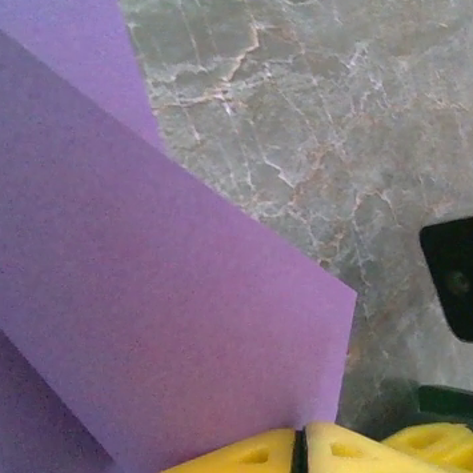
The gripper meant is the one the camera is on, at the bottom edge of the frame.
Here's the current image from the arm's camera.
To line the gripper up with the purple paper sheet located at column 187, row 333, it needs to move 1.7 cm left.
